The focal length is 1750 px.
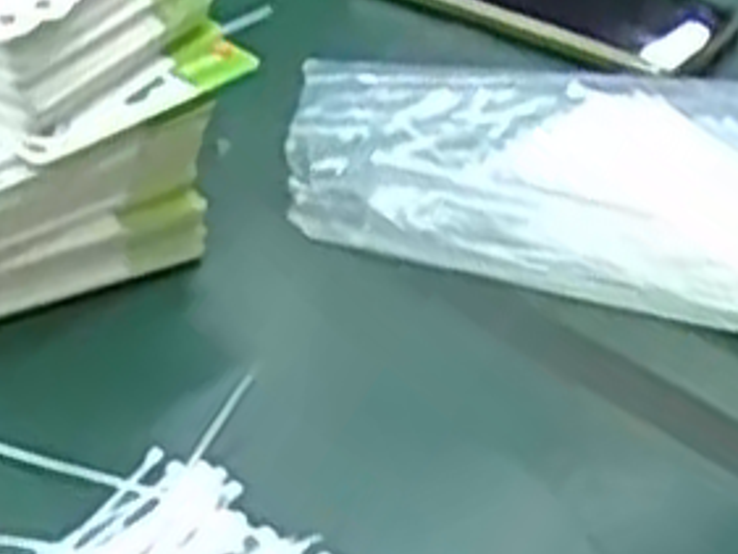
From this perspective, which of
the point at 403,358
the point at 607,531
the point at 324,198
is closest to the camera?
the point at 607,531

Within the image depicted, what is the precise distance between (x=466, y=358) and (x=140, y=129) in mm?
130

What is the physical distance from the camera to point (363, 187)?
2.095ft

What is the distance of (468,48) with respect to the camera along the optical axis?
30.82 inches

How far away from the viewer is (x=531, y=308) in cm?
59.8

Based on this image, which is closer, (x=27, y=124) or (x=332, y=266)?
(x=27, y=124)

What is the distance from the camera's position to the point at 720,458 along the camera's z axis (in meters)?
0.544

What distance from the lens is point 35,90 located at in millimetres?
531

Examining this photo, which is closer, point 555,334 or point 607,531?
point 607,531

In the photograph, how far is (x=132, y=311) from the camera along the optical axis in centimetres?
60.3

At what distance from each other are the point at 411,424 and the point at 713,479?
93mm

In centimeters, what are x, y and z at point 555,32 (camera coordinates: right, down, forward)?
(7.8, -10.2, 74.6)

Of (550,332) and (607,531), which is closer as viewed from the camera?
(607,531)

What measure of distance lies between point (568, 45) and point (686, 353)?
19.7cm

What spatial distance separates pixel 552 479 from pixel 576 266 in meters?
0.106

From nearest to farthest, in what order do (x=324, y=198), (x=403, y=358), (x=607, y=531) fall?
(x=607, y=531)
(x=403, y=358)
(x=324, y=198)

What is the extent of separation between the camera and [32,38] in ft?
1.696

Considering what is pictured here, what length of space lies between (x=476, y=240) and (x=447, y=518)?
132 mm

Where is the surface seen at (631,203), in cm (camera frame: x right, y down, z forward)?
(9.4, -2.6, 63.7)

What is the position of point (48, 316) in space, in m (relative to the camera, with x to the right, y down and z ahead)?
(-0.111, 0.014, 0.604)

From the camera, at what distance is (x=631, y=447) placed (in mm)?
550

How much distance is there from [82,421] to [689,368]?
0.202 metres

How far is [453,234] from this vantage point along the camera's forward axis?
2.060 feet
